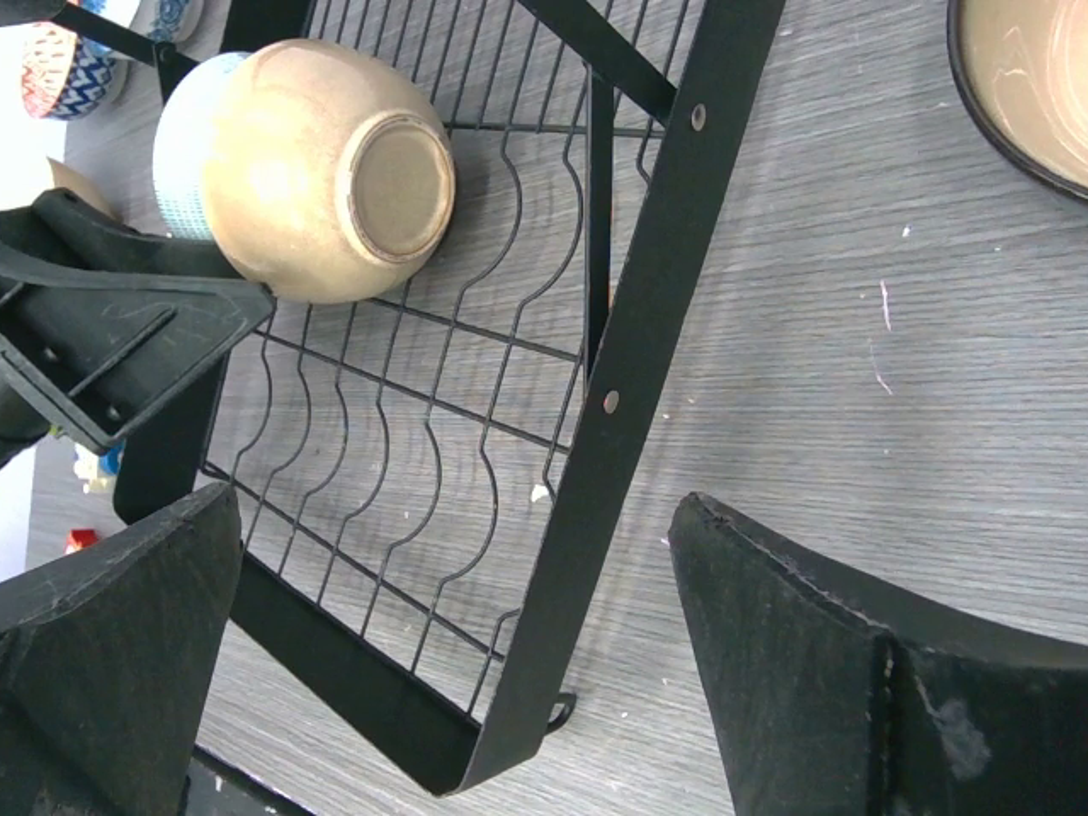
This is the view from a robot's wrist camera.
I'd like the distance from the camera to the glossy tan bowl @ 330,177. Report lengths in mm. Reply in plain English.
That's 276 millimeters.
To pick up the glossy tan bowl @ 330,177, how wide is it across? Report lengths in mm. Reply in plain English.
Approximately 97 millimeters.
